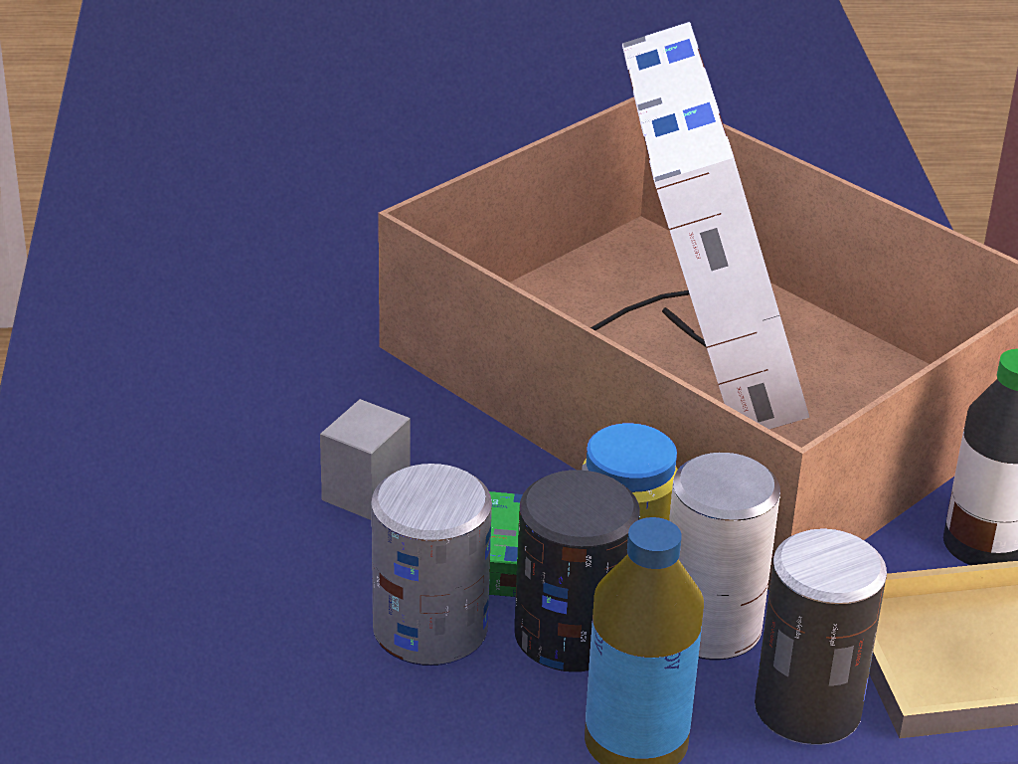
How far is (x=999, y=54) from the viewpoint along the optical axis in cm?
344.1

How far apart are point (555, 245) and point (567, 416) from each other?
273 millimetres

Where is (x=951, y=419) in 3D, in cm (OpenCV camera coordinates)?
(30.8, 2.6, 142.6)

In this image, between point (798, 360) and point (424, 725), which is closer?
point (424, 725)

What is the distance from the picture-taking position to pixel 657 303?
1.641m

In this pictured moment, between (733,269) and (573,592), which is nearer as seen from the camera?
(573,592)

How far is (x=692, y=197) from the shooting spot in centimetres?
132.3

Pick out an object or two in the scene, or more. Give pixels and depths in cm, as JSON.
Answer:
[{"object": "box", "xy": [713, 228], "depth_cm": 133.5}, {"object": "bottle", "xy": [644, 652], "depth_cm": 116.4}]

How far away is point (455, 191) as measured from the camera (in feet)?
5.125

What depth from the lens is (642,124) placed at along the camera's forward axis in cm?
139.7

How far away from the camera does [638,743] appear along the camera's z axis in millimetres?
1205

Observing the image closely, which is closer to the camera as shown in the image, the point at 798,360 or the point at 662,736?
the point at 662,736

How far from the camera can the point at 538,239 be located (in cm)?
166.4

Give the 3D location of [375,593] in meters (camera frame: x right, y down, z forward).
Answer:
(-0.084, 0.132, 1.285)

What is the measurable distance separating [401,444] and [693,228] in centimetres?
25.3

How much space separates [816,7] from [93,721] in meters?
1.200

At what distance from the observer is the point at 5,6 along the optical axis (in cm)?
347.9

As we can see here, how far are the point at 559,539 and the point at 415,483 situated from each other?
0.100 metres
